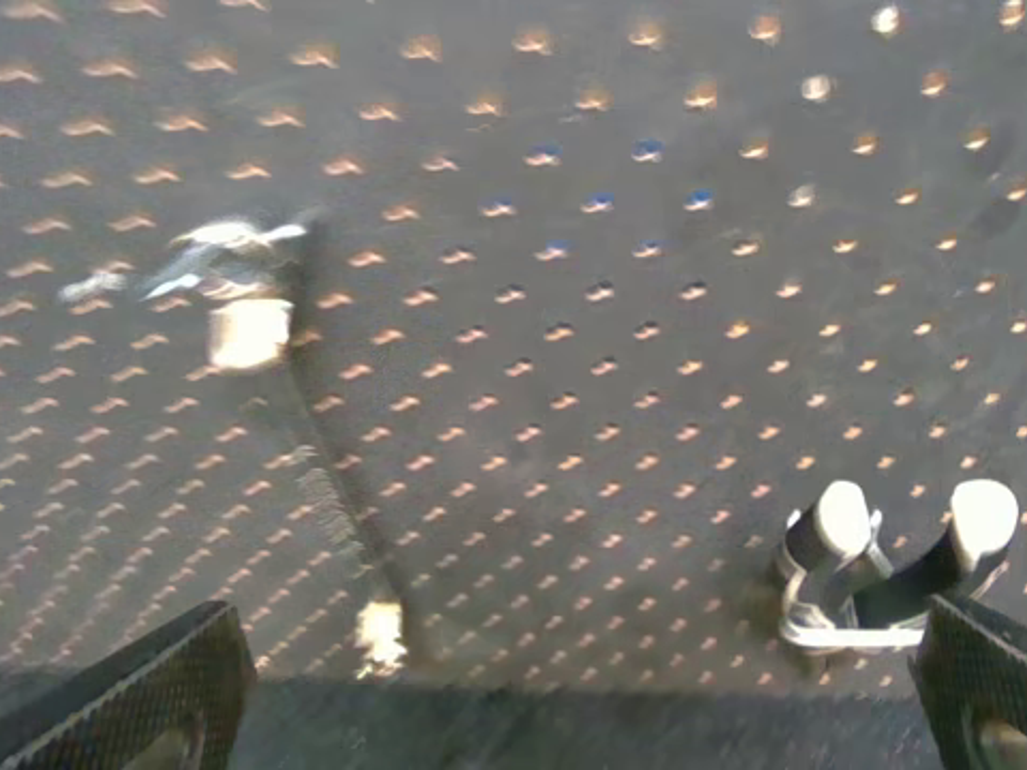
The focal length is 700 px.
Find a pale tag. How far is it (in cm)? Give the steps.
Location: (238, 311)
Edge pixels: (250, 300), (250, 368)
Apparent size = 368 - 300 = 68 px
True size ≈ 1.7 cm
Depth = focal length · true size / apparent size = 700 · 1.7 / 68 = 17.5 cm
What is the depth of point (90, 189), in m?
0.183
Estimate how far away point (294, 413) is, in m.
0.227
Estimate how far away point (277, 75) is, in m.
0.162
